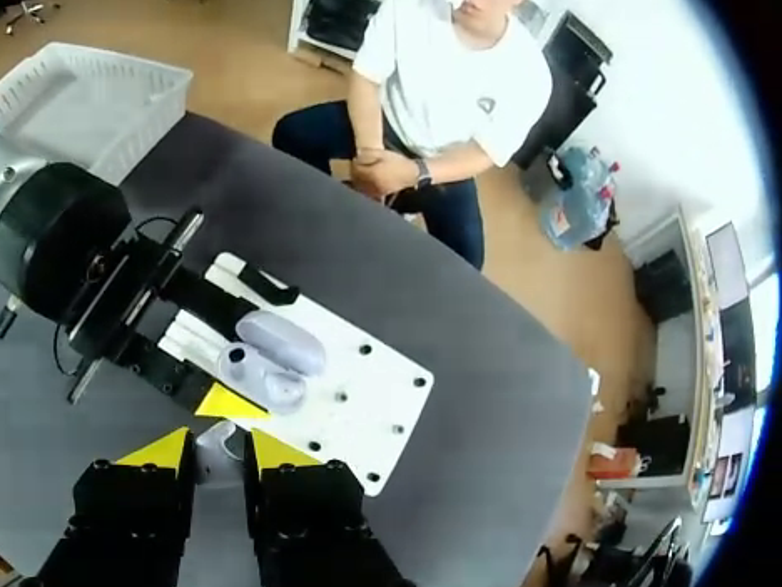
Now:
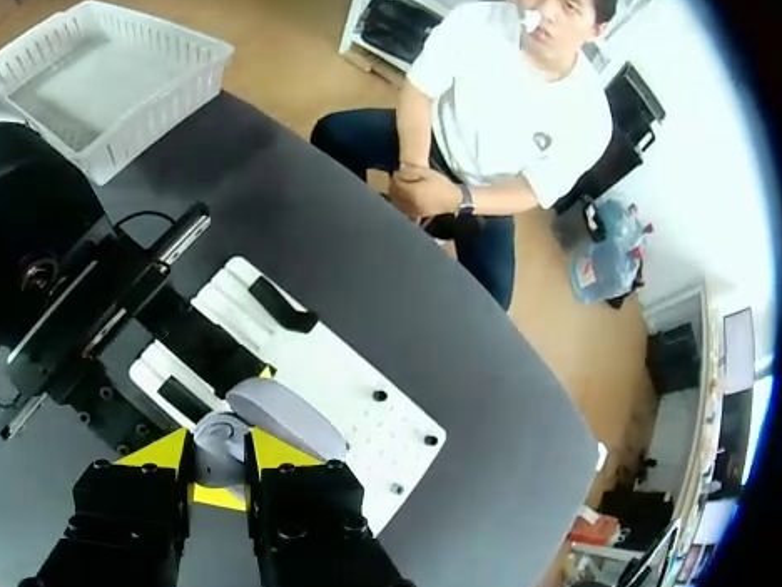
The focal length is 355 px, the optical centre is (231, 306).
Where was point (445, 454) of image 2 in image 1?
[436, 394]
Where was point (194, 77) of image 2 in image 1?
[162, 104]
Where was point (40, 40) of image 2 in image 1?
[14, 86]
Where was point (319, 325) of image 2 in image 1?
[301, 296]
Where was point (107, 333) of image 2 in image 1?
[141, 308]
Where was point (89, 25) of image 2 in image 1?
[56, 67]
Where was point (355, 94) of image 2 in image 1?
[308, 90]
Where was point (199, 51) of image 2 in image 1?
[162, 79]
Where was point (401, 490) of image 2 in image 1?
[402, 430]
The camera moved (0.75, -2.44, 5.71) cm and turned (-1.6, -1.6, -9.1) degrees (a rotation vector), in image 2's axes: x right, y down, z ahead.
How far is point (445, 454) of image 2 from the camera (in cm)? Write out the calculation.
In image 1: (436, 394)
Lens distortion: too large to triangulate
Depth ≈ 30.9 cm
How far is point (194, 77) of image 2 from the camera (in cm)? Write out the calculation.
In image 1: (162, 104)
Lens distortion: too large to triangulate
Depth ≈ 35.0 cm
